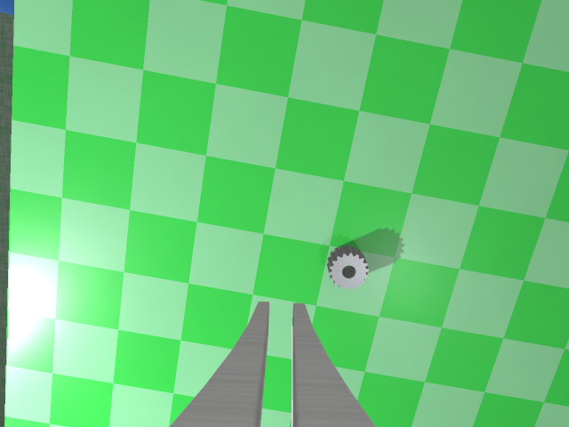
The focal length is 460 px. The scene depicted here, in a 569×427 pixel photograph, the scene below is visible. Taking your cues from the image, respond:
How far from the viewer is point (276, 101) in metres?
0.28

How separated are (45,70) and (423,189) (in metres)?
0.24

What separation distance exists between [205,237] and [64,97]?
0.12 meters

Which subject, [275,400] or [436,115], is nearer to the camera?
[436,115]

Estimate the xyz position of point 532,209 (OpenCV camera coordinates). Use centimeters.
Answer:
(15.8, -0.3, 29.0)

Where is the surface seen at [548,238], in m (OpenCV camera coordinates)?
(0.171, 0.016, 0.295)

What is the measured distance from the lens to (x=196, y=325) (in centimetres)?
31.5

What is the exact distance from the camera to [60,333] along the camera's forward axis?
0.32 metres

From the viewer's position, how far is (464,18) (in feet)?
0.86

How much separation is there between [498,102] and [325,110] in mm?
103

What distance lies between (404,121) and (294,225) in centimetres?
9.4

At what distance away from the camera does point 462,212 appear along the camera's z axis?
291mm

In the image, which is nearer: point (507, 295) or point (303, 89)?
point (303, 89)

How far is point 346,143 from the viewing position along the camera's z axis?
281 mm

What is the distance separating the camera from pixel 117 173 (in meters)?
0.29

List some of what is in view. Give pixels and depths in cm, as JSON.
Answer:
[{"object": "gear", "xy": [349, 273], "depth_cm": 29.4}]

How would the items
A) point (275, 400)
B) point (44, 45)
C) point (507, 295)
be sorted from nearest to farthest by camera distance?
point (44, 45)
point (507, 295)
point (275, 400)

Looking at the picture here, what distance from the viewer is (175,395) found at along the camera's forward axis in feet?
1.08
